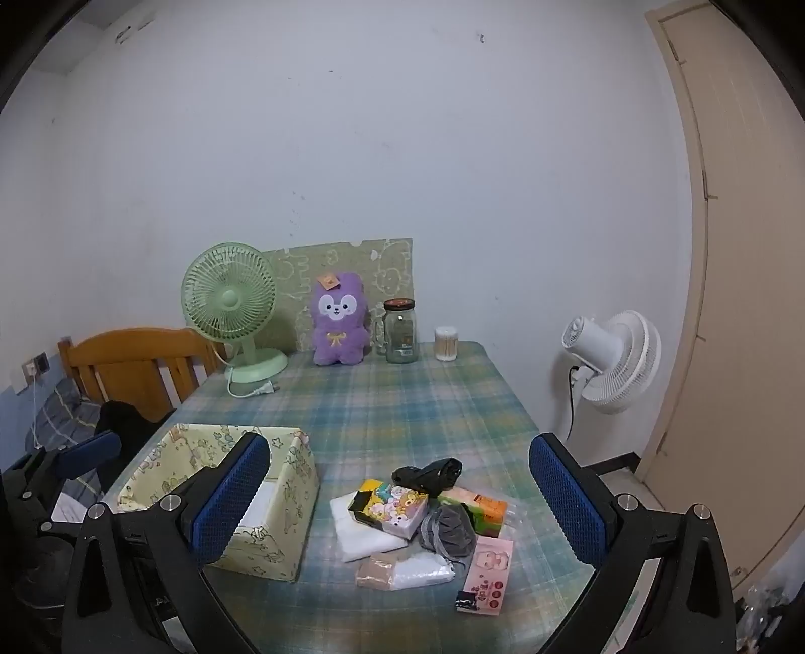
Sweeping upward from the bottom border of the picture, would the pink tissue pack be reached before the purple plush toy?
Yes

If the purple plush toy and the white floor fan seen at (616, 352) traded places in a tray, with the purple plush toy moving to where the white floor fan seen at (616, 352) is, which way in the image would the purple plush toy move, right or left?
Right

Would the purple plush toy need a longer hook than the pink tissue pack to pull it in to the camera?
Yes

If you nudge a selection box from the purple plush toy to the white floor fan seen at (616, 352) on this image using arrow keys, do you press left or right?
Right

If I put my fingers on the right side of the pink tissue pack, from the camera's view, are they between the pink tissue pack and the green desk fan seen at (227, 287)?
No

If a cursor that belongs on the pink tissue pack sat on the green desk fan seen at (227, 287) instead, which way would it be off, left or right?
Left

